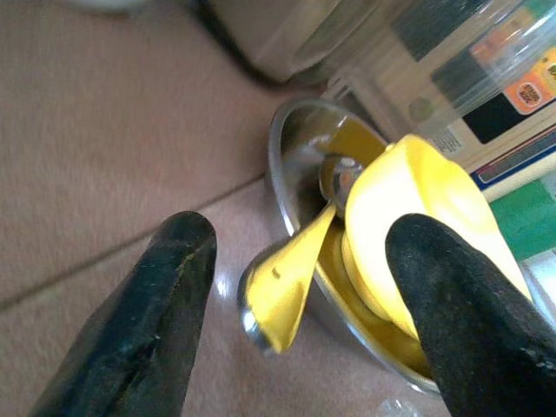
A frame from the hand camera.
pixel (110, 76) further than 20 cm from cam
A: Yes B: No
B: No
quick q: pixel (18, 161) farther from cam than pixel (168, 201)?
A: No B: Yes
A: No
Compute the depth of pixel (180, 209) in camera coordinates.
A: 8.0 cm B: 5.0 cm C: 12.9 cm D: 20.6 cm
C: 12.9 cm
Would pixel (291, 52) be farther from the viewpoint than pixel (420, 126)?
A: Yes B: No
B: No
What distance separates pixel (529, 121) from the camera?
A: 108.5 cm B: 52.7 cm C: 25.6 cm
C: 25.6 cm
